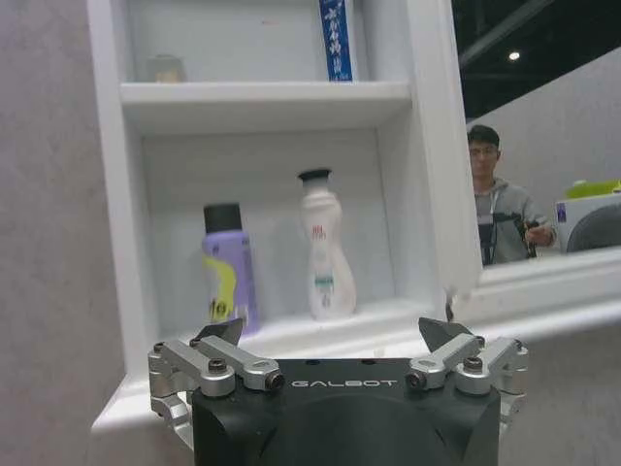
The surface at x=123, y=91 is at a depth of 30.8 centimeters.
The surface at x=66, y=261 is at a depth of 38.3 centimeters.
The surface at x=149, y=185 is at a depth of 39.9 centimeters.
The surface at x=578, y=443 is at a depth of 52.6 centimeters.
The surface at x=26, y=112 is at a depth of 38.0 centimeters.
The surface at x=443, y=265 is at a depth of 35.6 centimeters.
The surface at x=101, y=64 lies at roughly 30.3 centimeters from the camera.
